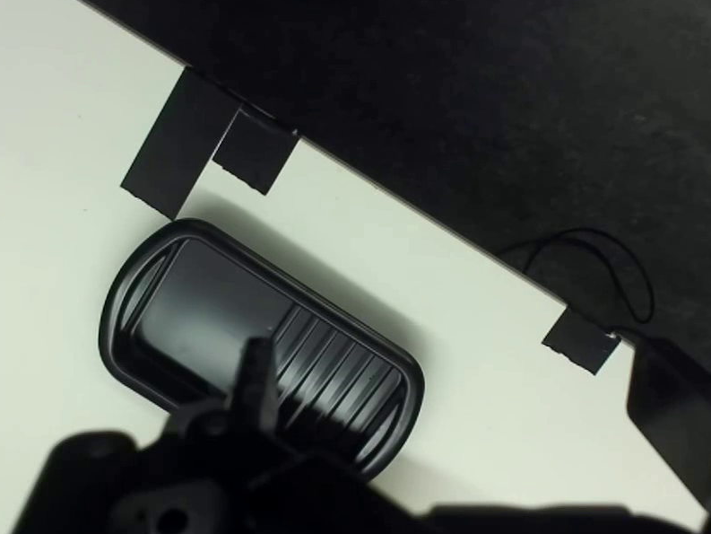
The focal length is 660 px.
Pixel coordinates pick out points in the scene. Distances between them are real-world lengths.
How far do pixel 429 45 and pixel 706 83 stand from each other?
1.660 feet

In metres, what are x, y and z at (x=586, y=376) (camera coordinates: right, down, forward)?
(0.182, 0.087, 0.528)

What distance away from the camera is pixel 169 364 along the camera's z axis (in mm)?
545

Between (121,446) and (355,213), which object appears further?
(355,213)

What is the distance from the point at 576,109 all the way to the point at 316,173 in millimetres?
906

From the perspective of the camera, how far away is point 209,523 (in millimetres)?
114

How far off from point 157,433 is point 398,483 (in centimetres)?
21.2

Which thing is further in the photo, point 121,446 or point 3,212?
point 3,212

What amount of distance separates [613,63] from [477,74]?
0.802ft

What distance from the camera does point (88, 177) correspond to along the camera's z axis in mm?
512

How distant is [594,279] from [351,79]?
62.1cm

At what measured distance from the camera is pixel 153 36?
127.3 centimetres

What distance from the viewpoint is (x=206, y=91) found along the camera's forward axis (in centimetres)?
49.1

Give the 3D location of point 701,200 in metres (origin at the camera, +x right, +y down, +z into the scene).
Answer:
(0.656, -0.126, 1.285)

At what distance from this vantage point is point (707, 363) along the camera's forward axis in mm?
1358

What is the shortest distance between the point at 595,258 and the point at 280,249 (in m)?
0.966

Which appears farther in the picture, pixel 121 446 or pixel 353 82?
pixel 353 82

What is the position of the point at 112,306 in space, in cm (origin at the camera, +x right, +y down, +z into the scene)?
(-18.9, 3.1, 50.2)

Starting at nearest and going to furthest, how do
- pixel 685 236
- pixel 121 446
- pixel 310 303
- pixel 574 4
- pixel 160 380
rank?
pixel 121 446 < pixel 310 303 < pixel 160 380 < pixel 574 4 < pixel 685 236

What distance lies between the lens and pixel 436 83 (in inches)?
49.77

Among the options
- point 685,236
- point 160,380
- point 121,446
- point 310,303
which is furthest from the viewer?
point 685,236

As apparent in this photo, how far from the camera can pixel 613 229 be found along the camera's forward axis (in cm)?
130.8

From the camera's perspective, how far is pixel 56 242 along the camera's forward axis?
526 mm
